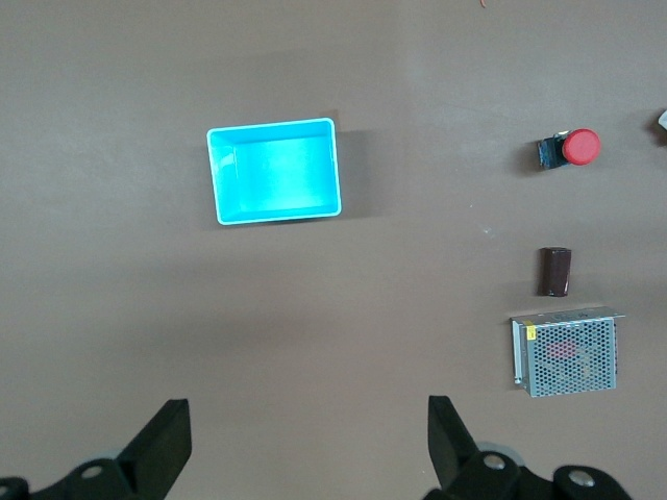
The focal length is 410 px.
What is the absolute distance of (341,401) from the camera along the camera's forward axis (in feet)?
1.89

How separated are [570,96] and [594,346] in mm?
318

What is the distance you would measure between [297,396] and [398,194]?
1.041 ft

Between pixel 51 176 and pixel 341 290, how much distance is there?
1.374ft

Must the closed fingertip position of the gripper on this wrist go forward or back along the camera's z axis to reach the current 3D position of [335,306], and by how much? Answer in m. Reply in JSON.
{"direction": "forward", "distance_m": 0.389}

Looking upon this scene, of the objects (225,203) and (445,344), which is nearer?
(225,203)

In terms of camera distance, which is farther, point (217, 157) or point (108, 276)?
point (108, 276)

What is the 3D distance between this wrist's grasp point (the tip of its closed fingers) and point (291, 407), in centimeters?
44.9

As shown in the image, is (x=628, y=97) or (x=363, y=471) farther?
(x=363, y=471)

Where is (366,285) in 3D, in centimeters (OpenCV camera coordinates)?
(4.0, 4.2, 54.7)

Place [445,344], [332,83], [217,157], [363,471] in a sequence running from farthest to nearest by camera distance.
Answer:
[363,471]
[445,344]
[332,83]
[217,157]

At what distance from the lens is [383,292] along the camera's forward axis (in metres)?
0.55

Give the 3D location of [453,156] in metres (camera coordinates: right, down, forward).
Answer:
(0.150, -0.125, 0.515)

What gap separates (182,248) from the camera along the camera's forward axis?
1.798 ft

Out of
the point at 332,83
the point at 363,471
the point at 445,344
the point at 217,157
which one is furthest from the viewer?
the point at 363,471

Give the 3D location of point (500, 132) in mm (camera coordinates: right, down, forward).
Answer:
(207, -154, 508)

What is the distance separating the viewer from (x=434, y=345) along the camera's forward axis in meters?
0.56

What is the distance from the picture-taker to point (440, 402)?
0.14m

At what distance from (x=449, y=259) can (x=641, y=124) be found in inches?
11.38

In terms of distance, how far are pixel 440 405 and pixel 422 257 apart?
41.0 centimetres

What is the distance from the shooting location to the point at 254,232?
54.1cm

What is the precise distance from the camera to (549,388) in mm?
523

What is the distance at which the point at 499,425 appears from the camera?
0.57m

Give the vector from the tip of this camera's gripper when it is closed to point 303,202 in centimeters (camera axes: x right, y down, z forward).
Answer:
(-3.3, -13.1, 36.8)

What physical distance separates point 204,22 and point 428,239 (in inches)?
15.53

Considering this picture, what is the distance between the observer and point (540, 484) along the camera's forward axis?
0.10 metres

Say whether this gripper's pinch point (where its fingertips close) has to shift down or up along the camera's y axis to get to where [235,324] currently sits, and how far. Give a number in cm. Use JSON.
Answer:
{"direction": "down", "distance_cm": 3.5}
